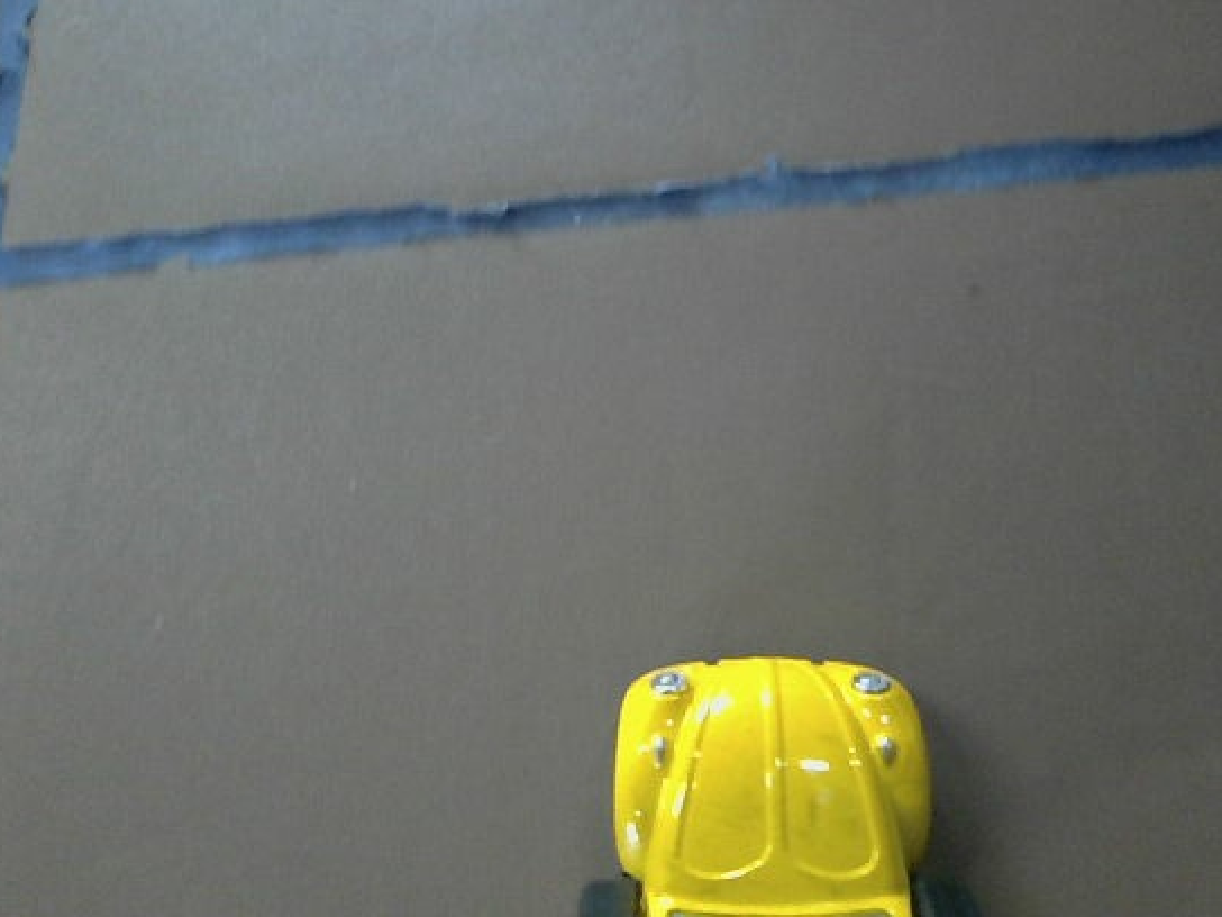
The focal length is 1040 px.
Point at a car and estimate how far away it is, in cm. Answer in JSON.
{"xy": [771, 776], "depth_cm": 14.1}
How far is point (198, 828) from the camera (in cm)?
17.8
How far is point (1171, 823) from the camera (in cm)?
16.7
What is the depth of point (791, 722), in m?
0.145
